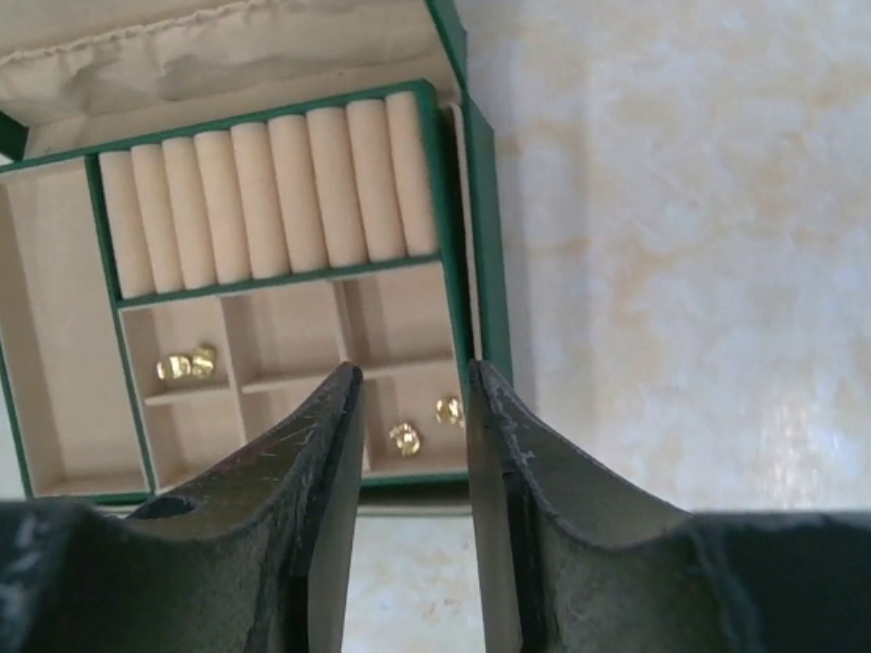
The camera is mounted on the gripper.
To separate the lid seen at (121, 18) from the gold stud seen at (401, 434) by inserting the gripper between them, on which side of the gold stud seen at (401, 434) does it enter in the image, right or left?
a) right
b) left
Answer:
b
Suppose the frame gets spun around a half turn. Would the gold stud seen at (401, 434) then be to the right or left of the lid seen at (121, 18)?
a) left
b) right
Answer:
a
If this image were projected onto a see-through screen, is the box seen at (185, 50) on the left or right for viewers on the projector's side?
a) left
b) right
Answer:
a
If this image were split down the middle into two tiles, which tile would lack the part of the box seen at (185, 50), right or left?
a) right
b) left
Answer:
a
